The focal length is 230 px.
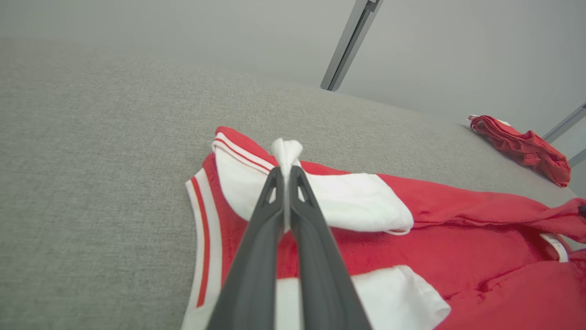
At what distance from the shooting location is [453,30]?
62.3cm

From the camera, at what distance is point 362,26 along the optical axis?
0.604 metres

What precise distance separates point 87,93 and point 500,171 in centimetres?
56.9

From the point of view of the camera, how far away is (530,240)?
23.3cm

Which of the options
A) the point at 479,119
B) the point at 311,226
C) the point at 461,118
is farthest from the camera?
the point at 461,118

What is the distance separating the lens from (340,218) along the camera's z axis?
0.139m

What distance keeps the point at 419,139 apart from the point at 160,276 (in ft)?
1.192

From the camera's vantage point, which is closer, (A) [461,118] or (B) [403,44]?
(B) [403,44]

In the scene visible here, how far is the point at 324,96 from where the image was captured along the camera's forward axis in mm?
367

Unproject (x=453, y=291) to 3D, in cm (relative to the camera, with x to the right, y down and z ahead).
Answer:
(12.4, 10.2, 16.7)

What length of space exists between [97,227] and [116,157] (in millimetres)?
60

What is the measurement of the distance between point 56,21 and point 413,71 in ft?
3.246

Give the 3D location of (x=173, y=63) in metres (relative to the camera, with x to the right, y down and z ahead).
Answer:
(-0.169, -0.137, 0.315)

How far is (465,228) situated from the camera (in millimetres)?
217

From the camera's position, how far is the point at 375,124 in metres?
0.337

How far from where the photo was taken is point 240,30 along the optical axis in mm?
572

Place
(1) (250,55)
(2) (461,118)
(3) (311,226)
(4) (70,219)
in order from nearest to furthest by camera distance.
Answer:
(3) (311,226) → (4) (70,219) → (1) (250,55) → (2) (461,118)

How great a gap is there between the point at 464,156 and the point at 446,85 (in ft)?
1.776

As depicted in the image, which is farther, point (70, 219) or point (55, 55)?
point (55, 55)

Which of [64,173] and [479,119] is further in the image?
[479,119]

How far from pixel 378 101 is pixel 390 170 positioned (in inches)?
23.30

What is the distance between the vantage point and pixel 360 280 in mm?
141

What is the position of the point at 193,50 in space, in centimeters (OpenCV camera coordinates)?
(-26.6, -29.1, 59.5)
